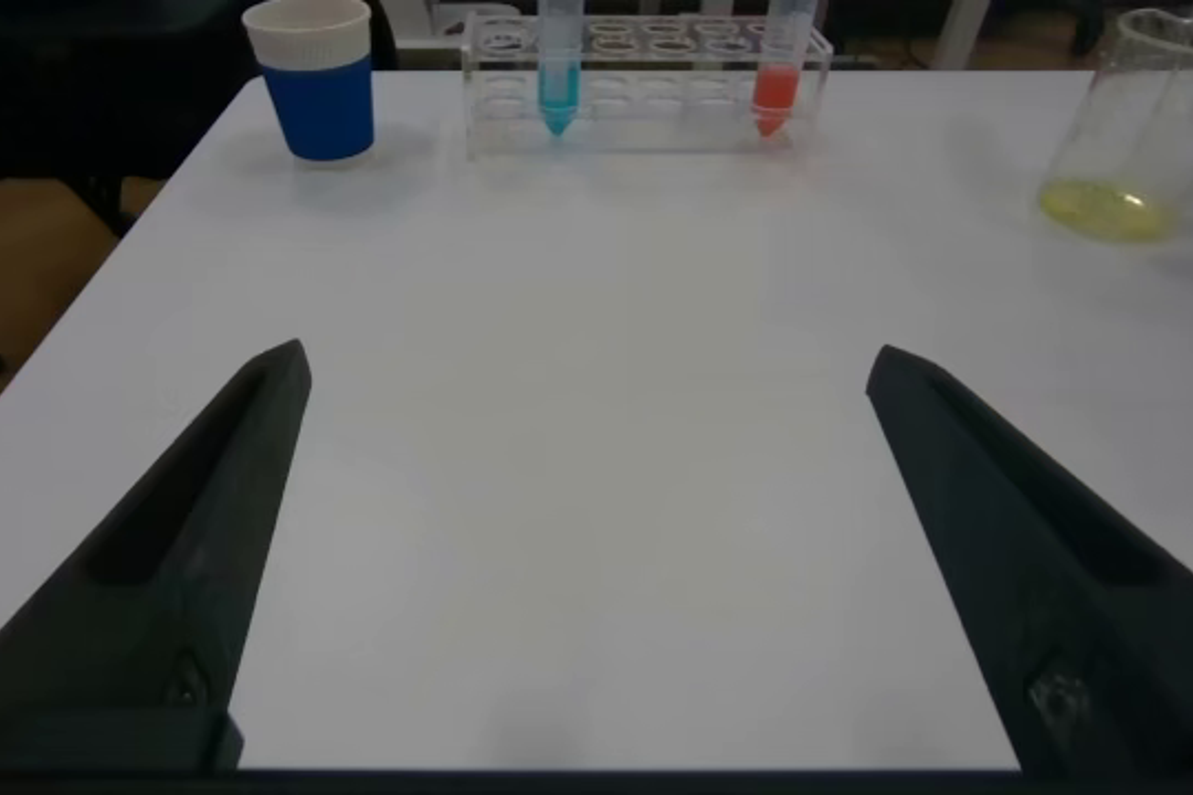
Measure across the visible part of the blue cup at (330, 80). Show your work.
Real size ≈ 6.4 cm
Edges: (265, 82), (369, 80)
Size in pixels = √((369 - 265)² + (82 - 80)²) = 104 px
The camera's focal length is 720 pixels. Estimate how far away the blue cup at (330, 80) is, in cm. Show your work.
Depth = focal length · real size / size in pixels = 720 · 6.4 / 104 = 44.3 cm
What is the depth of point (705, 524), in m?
0.27
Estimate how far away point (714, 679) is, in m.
0.23
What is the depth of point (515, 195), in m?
0.46
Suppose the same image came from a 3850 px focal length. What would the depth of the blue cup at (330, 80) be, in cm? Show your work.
Depth = focal length · real size / size in pixels = 3850 · 6.4 / 104 = 236.9 cm
